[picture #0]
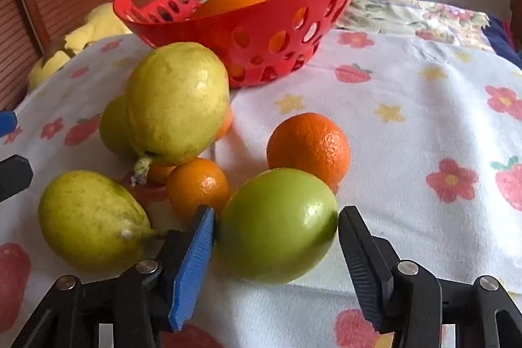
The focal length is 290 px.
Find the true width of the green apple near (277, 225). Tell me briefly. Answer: Maybe 4.8 cm.
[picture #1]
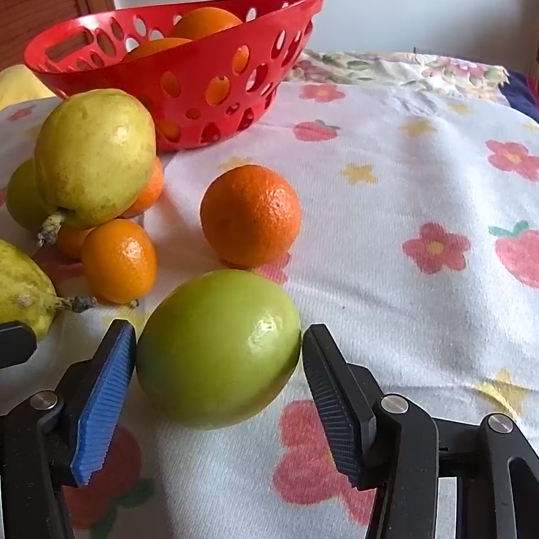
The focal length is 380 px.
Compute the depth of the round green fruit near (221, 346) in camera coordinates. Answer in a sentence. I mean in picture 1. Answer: It's about 10.1 cm away.
